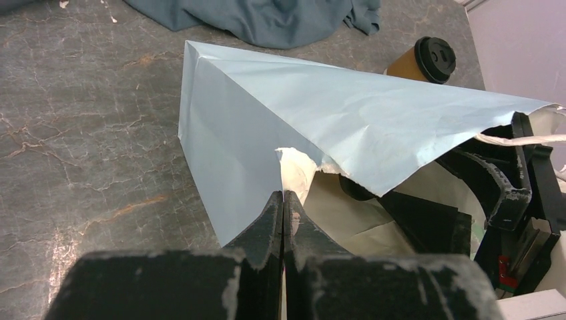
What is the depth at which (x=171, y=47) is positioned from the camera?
365 millimetres

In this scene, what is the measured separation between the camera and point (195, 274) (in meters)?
0.032

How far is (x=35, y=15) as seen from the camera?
0.300 metres

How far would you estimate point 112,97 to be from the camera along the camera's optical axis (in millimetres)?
319

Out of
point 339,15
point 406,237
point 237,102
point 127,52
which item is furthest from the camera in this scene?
point 339,15

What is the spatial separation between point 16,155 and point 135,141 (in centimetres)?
10.1

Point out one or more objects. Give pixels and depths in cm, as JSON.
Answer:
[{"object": "light blue paper bag", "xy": [280, 107], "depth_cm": 17.7}]

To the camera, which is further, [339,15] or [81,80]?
[339,15]

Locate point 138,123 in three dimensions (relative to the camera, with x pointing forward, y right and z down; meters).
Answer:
(0.327, -0.170, -0.043)

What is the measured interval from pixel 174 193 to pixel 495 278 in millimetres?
300

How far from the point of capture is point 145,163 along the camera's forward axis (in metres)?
0.322

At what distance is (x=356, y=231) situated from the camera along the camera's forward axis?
247 mm

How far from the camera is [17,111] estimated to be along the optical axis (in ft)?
0.903

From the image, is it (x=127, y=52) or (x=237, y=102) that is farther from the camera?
(x=127, y=52)

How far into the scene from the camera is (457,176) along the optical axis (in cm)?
16.7

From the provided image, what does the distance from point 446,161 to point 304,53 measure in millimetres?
357

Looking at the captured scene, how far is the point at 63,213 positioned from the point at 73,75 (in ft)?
0.477

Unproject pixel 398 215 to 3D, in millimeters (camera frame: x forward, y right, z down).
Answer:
(234, 90, 45)
